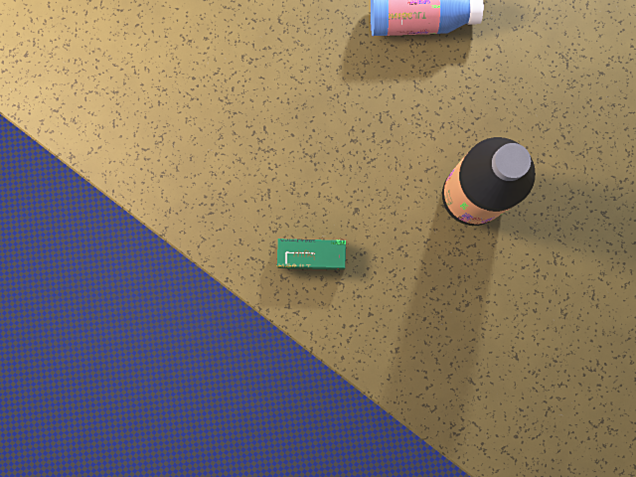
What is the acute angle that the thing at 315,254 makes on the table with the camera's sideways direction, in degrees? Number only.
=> 2
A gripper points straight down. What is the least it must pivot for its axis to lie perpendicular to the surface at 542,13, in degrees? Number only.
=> 0
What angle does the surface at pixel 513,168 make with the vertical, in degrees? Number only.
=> 90
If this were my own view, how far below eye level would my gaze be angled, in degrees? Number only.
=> 83
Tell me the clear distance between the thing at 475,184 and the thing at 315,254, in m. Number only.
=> 0.11
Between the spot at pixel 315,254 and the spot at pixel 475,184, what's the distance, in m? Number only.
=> 0.18
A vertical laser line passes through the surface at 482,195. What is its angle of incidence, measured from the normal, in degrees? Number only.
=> 58
